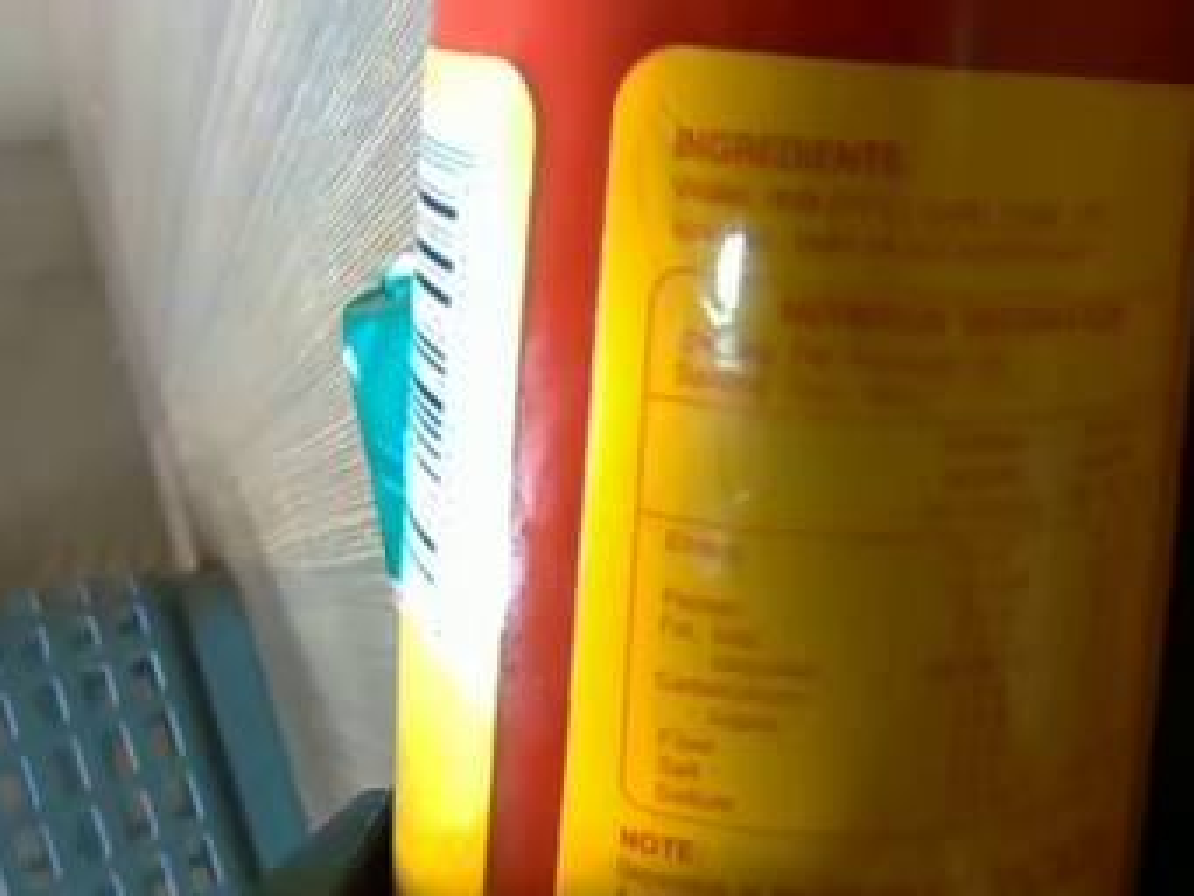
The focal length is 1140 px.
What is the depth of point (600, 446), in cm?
6.4
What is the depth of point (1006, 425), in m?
0.063
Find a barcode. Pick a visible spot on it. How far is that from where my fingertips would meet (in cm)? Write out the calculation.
Where the fingertips would meet: pixel (764, 847), depth: about 9.5 cm
Barcode: pixel (446, 166), depth: about 7.0 cm
Ahead = object depth - fingertip depth = 7.0 - 9.5 = -2.5 cm
Right of the fingertips: about -2.0 cm
Down from the fingertips: about -5.1 cm
Straight-line distance = sqrt(ahead^2 + right^2 + down^2) = sqrt((-2.5)^2 + (-2.0)^2 + (-5.1)^2) = 6.0 cm
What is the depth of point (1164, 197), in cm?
6.7
